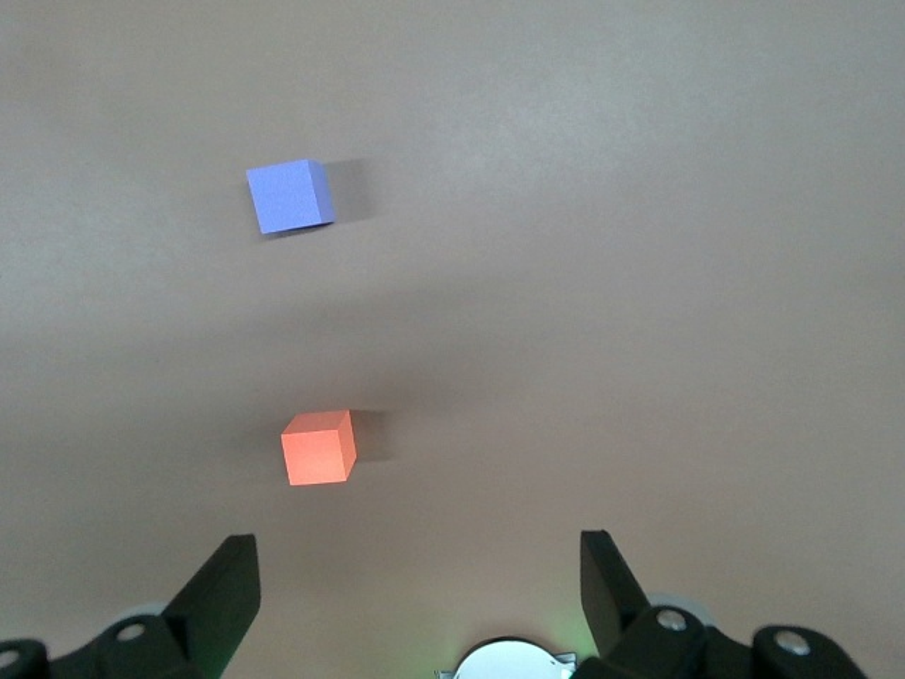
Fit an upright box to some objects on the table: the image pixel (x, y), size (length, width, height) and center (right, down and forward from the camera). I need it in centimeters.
blue cube: [296, 194]; [6.6, 6.0, 6.1]; [-15.3, -14.1, 54.2] cm
orange cube: [317, 447]; [7.1, 6.6, 5.9]; [-14.2, 11.4, 60.8] cm

